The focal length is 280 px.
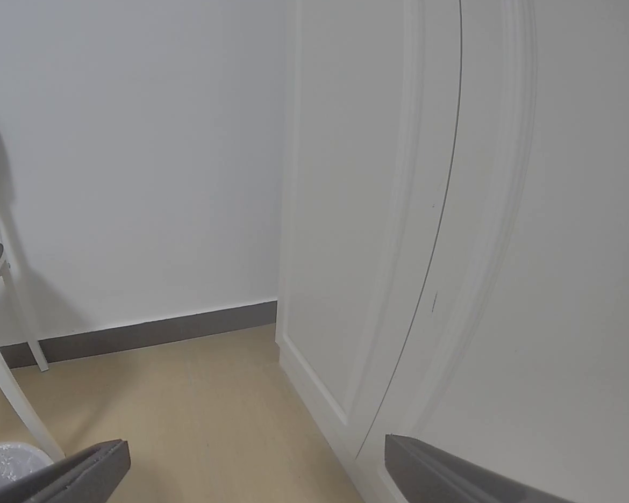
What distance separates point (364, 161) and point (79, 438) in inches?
31.66

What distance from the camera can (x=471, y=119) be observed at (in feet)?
0.798

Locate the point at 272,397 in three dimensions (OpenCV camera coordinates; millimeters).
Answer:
(-99, 378, 656)

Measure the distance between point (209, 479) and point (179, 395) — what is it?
26.0 cm

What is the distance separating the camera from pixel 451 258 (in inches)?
10.96

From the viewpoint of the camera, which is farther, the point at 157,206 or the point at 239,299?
the point at 239,299

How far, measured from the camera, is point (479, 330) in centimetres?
25.1

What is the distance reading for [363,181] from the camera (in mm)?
388

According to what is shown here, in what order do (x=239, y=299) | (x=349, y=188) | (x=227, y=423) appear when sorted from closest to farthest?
(x=349, y=188) < (x=227, y=423) < (x=239, y=299)

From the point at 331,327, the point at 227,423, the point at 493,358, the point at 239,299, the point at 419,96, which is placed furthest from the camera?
the point at 239,299

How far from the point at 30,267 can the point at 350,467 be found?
0.946 meters

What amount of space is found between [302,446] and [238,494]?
0.182m

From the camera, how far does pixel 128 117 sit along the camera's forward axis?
567 mm

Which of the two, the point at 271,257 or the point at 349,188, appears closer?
the point at 349,188

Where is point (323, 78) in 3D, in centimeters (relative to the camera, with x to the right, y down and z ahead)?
(2.5, -28.3, 43.3)

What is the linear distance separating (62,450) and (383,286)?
0.740 m

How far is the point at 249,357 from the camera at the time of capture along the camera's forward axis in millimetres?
796

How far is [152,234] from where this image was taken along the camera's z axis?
0.683 metres

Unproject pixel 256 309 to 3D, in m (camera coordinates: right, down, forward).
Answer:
(-0.199, 0.198, 0.935)

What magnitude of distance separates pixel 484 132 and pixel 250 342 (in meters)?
0.836

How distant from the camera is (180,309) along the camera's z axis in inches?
31.21

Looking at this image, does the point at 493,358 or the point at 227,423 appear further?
the point at 227,423

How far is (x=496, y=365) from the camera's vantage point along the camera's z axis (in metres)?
0.233
